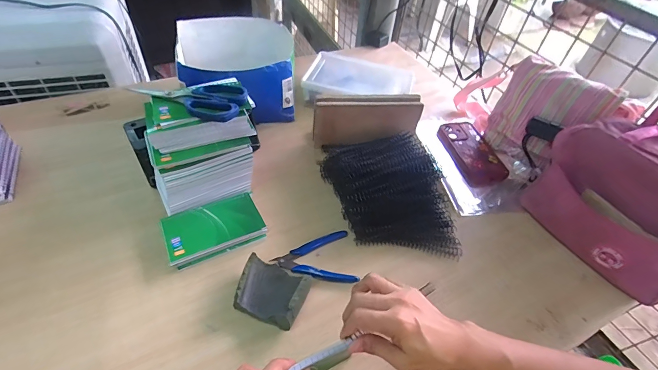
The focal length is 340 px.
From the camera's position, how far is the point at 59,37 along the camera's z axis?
28.00 inches

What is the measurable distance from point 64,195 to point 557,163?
0.854 m

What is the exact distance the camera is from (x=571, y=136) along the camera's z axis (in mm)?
557

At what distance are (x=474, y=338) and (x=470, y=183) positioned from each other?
1.290 ft

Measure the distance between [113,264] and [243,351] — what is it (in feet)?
0.785

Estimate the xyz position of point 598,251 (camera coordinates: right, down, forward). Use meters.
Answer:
(0.424, 0.104, 0.538)

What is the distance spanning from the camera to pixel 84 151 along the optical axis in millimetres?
664

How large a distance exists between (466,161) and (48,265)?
746 millimetres

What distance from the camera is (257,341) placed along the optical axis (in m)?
0.439

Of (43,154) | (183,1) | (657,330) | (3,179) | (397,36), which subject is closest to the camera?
(3,179)

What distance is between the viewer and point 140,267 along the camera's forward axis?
49.7cm

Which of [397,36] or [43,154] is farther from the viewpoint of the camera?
[397,36]

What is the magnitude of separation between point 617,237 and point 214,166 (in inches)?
24.35

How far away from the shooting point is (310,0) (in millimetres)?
1719

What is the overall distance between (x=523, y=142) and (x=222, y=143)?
0.572 meters

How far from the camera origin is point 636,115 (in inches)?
23.32

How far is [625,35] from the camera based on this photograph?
58.4cm

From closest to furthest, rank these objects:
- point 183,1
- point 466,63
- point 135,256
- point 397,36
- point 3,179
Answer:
1. point 135,256
2. point 3,179
3. point 466,63
4. point 397,36
5. point 183,1

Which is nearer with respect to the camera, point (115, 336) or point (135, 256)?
point (115, 336)

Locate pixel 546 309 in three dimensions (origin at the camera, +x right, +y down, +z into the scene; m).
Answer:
(0.324, 0.185, 0.509)

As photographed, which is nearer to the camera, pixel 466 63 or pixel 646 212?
pixel 646 212

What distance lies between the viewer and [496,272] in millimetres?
551

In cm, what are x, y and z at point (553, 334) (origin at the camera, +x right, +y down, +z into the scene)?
(31.6, 21.1, 48.2)
